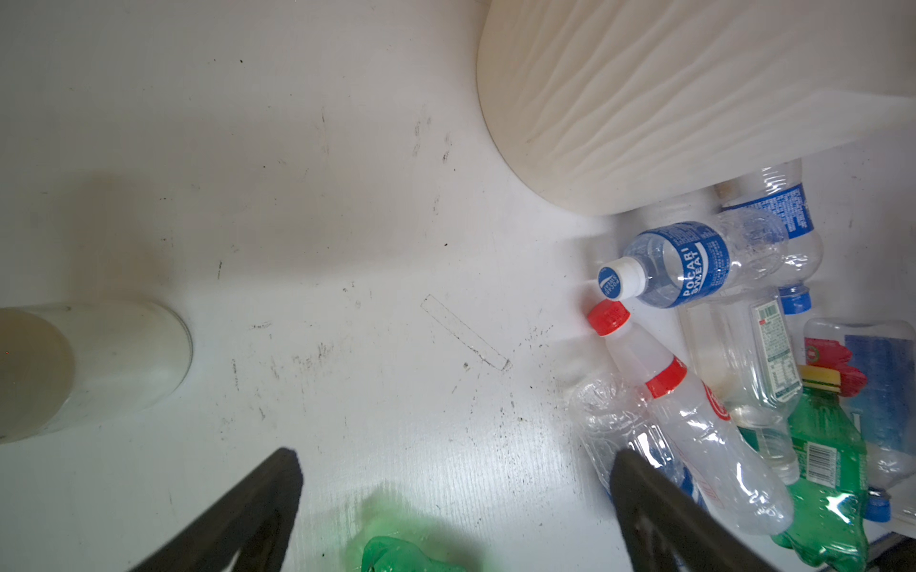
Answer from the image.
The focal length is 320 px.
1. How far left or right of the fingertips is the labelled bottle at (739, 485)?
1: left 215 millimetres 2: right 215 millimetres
2: right 215 millimetres
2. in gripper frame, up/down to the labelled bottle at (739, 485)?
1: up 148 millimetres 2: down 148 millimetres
2: down 148 millimetres
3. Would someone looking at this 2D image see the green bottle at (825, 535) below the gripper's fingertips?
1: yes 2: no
1: yes
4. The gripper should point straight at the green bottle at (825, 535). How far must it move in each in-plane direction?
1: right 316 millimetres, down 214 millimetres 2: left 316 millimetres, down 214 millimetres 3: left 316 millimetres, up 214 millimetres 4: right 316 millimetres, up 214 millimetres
1: right 316 millimetres, down 214 millimetres
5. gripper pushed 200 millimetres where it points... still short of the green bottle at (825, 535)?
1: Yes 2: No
2: No
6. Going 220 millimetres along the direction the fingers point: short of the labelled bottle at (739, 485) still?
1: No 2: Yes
1: No
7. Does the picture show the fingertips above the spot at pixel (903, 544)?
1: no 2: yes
2: yes
